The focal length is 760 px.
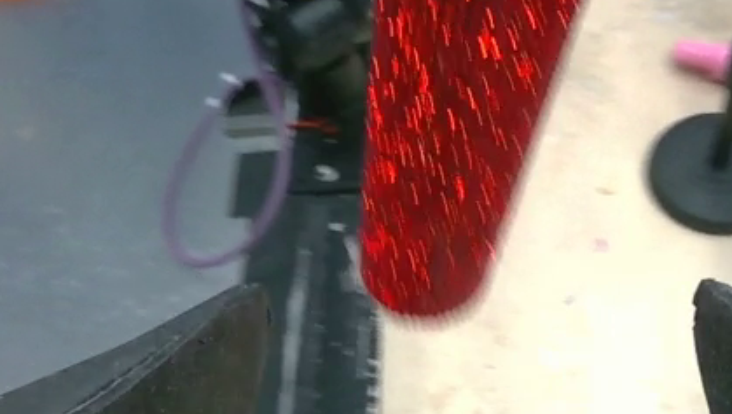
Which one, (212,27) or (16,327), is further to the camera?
(212,27)

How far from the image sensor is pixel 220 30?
0.772 metres

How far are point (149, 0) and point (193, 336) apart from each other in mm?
763

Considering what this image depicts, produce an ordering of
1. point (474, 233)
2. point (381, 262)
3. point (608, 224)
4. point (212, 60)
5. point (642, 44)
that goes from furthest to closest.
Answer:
point (212, 60), point (642, 44), point (608, 224), point (381, 262), point (474, 233)

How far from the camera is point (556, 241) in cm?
57.0

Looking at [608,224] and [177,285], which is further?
[177,285]

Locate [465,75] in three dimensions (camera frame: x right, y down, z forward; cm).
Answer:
(2.0, -2.6, 14.7)

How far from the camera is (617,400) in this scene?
49.5 cm

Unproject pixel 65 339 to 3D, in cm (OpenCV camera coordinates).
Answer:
(-22.4, 10.1, 61.5)

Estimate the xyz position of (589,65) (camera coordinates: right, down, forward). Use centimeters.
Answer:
(20.0, -12.7, 65.7)

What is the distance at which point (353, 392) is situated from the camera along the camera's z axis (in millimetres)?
541

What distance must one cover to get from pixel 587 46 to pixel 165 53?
0.404 meters

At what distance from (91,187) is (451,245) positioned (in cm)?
56.2

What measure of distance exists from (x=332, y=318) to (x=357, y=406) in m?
0.071

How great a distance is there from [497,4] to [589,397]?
42.4cm

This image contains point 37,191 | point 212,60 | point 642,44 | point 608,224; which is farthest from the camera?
point 212,60

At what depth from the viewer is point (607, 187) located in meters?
0.586

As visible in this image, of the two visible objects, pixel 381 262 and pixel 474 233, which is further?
pixel 381 262

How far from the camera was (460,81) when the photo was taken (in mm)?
148

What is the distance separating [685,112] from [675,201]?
10.0 centimetres

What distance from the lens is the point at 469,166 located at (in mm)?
167

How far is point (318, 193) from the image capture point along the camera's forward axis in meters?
0.637

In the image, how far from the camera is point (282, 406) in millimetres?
544
